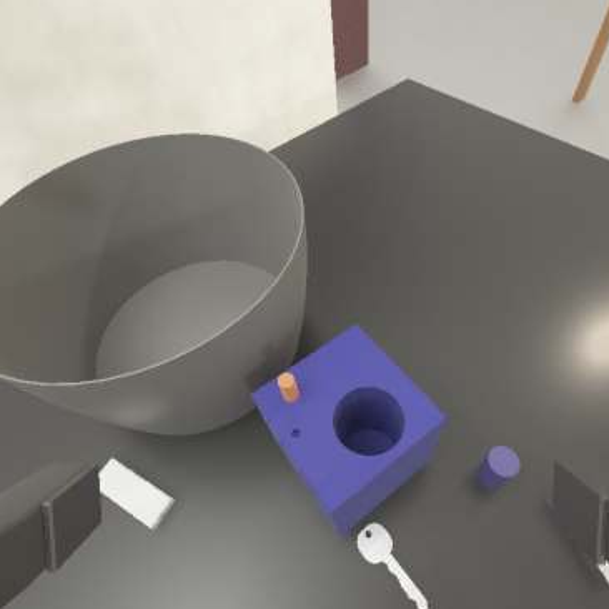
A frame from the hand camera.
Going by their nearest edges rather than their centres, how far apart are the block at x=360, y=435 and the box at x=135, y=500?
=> 7.3 cm
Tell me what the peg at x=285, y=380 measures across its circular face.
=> 0.8 cm
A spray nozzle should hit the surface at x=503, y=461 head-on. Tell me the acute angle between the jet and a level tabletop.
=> 90 deg
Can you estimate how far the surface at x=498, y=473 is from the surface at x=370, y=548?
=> 8.5 cm
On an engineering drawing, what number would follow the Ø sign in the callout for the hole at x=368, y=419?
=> 3.6 cm
